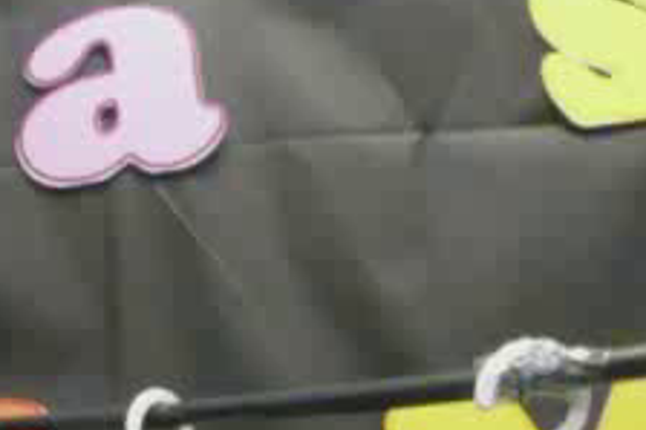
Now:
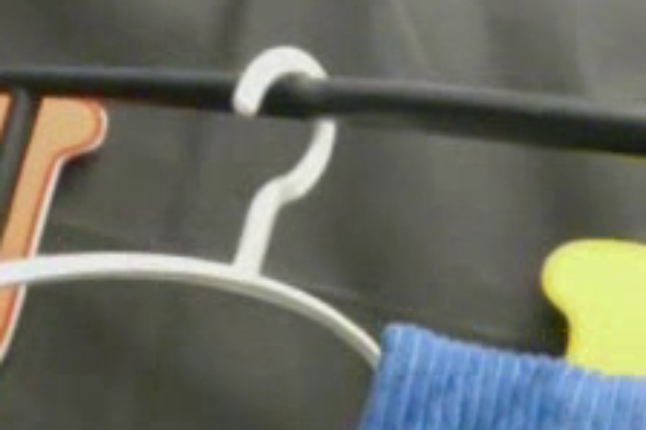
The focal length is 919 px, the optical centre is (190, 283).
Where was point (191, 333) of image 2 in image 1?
out of view
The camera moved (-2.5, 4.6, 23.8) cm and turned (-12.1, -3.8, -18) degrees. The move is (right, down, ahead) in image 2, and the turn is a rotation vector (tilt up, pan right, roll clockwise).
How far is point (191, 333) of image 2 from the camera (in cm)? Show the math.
In image 1: out of view, so can't triangulate
Depth ≈ 61.1 cm
